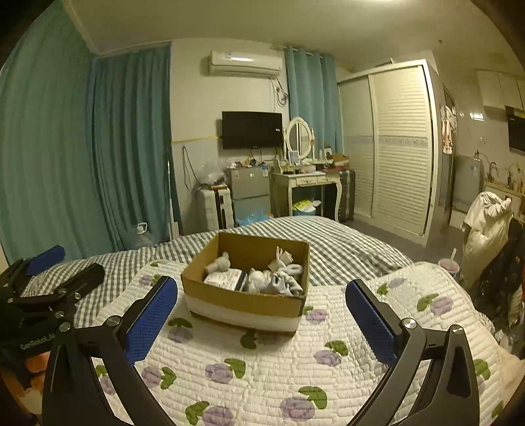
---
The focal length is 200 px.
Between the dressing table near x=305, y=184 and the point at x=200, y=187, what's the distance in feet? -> 3.6 ft
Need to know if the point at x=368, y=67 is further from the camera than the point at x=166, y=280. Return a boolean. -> true
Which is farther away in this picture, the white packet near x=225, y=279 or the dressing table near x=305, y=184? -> the dressing table
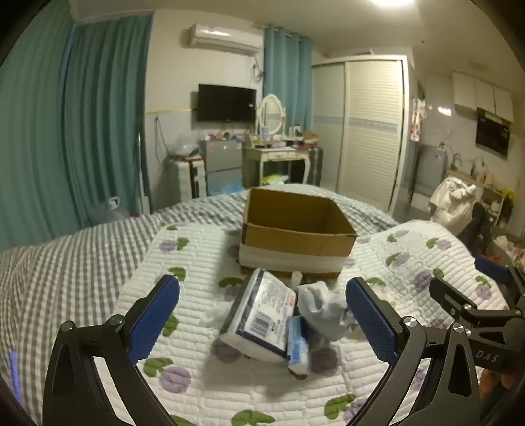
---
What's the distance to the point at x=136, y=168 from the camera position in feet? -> 5.8 ft
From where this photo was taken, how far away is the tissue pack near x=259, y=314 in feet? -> 0.8 ft
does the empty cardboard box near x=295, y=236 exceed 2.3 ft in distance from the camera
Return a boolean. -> false
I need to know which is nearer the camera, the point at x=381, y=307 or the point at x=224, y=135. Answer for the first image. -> the point at x=381, y=307
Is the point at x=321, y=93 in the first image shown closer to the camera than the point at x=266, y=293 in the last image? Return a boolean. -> false
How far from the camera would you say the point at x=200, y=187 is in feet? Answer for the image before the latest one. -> 6.4 ft
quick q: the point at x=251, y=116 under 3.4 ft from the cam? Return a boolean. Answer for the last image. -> false
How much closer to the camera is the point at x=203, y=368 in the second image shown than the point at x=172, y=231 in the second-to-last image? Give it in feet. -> 5.8 ft
